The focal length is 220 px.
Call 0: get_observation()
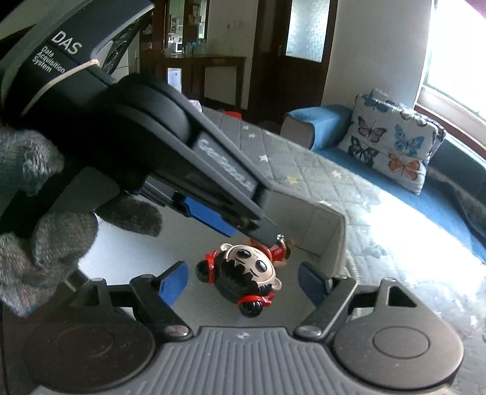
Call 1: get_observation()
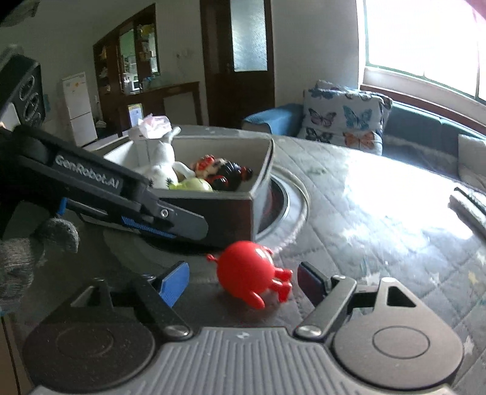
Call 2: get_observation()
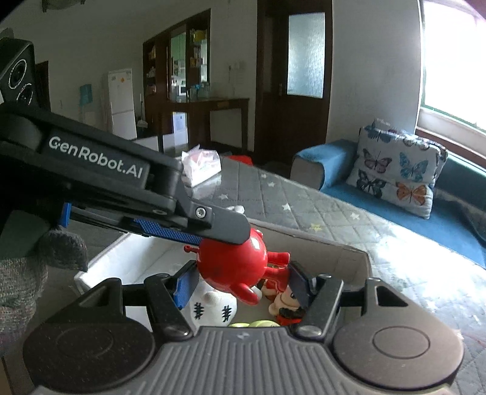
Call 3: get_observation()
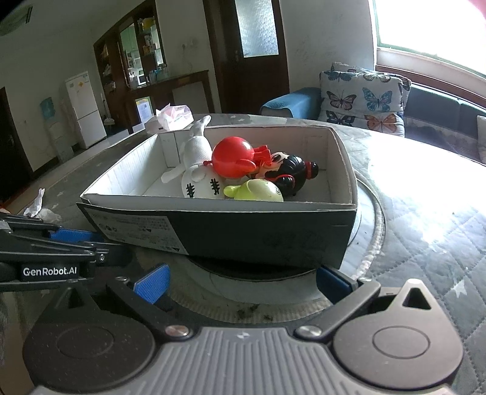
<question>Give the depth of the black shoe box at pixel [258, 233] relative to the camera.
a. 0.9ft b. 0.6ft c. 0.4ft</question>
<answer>b</answer>
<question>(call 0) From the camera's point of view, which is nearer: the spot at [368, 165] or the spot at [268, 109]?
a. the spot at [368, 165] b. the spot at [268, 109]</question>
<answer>a</answer>
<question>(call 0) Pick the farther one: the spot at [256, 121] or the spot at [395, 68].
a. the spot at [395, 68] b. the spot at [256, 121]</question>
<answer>b</answer>
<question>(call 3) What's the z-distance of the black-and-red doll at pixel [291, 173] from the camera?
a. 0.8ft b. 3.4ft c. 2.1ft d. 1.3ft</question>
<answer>a</answer>
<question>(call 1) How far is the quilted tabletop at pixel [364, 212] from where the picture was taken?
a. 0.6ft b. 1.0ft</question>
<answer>b</answer>
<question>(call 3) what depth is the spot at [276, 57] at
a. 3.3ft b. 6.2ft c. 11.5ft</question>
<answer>b</answer>
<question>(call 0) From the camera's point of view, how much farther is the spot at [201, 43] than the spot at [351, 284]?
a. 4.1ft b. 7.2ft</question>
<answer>b</answer>
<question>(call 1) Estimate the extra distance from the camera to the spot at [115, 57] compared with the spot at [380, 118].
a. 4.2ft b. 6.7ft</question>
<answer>b</answer>
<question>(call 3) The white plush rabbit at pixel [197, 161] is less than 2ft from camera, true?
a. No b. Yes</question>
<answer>b</answer>
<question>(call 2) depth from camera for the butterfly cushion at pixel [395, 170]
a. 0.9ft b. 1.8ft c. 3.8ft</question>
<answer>c</answer>
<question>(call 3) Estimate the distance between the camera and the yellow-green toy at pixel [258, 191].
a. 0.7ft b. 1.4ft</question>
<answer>a</answer>
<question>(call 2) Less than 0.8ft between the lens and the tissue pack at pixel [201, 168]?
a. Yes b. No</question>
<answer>b</answer>
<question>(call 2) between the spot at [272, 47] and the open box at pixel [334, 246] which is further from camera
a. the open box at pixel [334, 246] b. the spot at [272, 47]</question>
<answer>b</answer>
